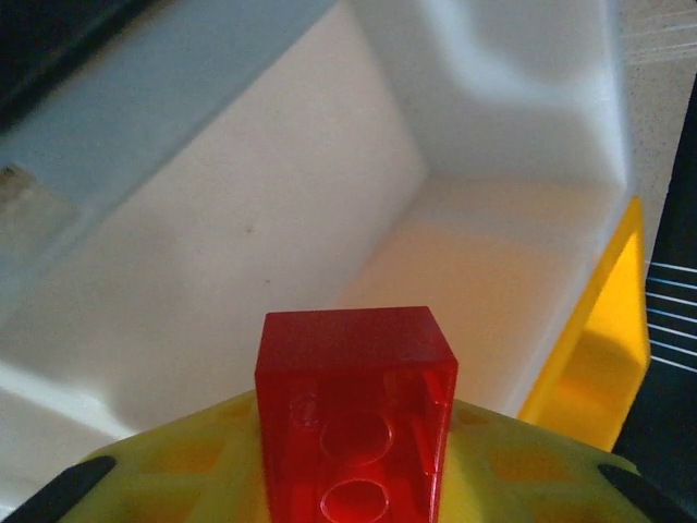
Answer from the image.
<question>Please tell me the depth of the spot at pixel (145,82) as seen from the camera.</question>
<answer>4.2 inches</answer>
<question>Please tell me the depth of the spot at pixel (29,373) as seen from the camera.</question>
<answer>4.2 inches</answer>
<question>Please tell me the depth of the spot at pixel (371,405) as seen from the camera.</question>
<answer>2.8 inches</answer>
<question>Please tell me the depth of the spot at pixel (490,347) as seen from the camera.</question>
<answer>5.0 inches</answer>
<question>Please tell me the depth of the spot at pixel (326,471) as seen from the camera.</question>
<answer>2.9 inches</answer>
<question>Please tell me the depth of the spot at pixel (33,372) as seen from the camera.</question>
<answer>4.2 inches</answer>
